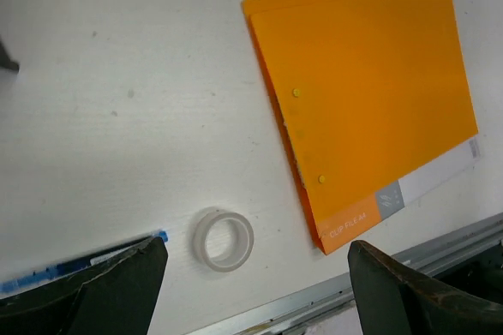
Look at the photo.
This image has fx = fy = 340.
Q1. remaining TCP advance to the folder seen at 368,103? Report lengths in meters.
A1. 0.241 m.

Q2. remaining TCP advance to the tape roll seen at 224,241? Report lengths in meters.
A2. 0.086 m.

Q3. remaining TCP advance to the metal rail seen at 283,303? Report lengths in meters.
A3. 0.063 m.

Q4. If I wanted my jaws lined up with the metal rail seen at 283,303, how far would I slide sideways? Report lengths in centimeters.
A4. Estimate: 2.1 cm right.

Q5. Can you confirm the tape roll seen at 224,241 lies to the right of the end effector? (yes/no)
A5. no

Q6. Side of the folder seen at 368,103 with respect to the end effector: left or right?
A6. My answer: right.

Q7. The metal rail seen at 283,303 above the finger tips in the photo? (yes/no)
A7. No.

